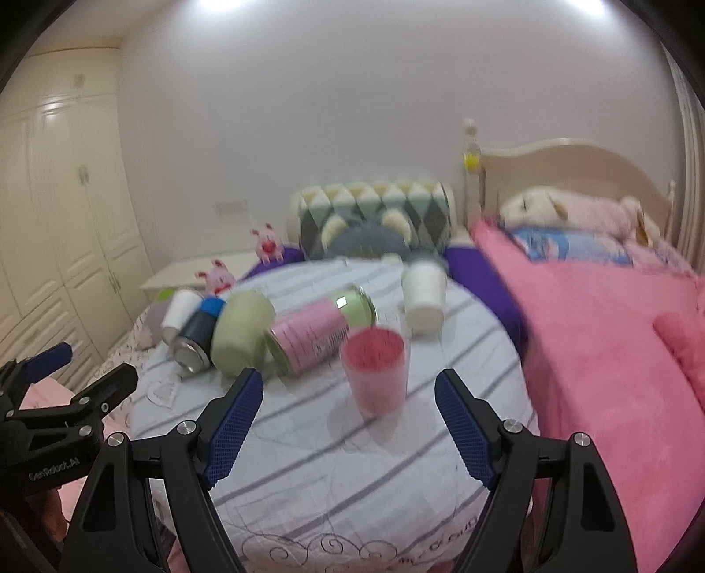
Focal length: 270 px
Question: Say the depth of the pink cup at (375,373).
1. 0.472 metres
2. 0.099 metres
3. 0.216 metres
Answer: 3. 0.216 metres

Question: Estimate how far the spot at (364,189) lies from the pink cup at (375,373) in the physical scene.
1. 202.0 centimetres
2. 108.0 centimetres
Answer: 2. 108.0 centimetres

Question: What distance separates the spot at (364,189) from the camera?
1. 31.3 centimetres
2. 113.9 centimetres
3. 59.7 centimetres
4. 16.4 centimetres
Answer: 2. 113.9 centimetres

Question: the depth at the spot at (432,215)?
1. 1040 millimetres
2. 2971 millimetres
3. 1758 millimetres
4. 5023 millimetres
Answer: 1. 1040 millimetres

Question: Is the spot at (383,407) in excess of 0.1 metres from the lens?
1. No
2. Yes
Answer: 2. Yes

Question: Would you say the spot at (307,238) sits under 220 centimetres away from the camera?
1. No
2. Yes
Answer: 2. Yes

